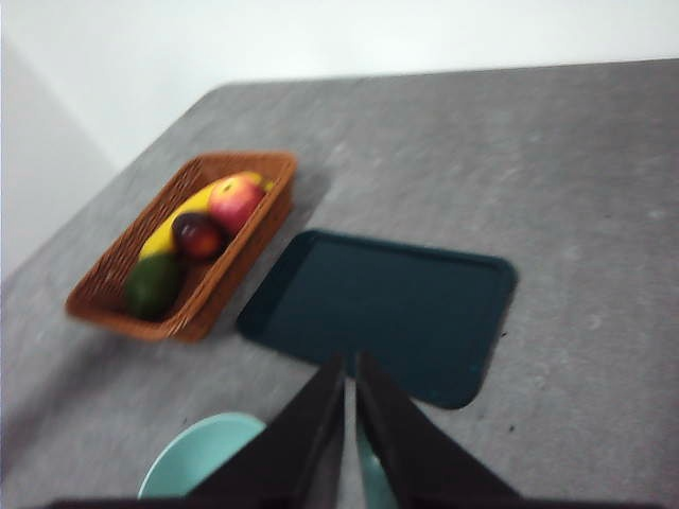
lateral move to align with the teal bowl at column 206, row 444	117 millimetres to the left.
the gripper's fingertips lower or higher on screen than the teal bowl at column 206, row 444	Higher.
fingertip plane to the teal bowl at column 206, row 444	207 millimetres.
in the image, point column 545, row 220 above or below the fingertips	Above.
